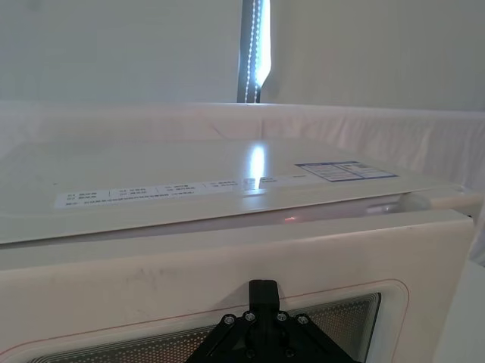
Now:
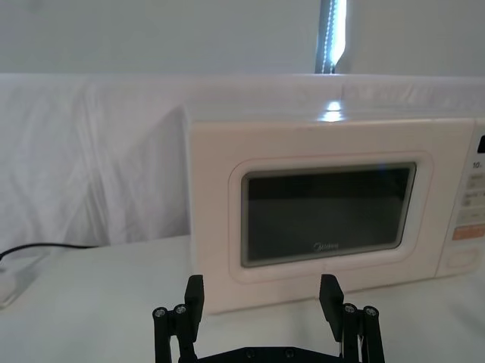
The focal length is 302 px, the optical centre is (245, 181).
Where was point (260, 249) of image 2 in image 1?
out of view
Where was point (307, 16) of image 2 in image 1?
[225, 29]
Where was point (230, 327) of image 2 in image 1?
out of view
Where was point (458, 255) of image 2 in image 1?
out of view
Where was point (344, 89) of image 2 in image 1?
[264, 124]
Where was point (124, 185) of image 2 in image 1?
out of view
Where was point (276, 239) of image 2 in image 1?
out of view
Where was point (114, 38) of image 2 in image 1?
out of view
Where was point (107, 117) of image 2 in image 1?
out of view
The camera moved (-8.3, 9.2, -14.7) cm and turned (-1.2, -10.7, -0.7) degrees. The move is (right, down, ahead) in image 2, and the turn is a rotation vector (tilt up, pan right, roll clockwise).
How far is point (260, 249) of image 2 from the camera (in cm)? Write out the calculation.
In image 1: out of view, so can't triangulate
Depth by eye ≈ 36.9 cm
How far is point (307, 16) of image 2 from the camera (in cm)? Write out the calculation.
In image 1: (225, 29)
Lens distortion: small
Without the rotation = (225, 29) rotated by (1.2, 10.7, 0.7) degrees = (284, 20)
Disparity in x = 284 - 307 = -23 px
Pixels from centre = 284 - 245 = 39 px
Depth = (focal length · move right - pixels from centre · move ahead) / disparity = (302 · (-8.3) - 39 · (-14.7)) / (-23) = (-2506.6 - (-573.3)) / (-23) = -1933.3 / (-23) = 84.1 cm
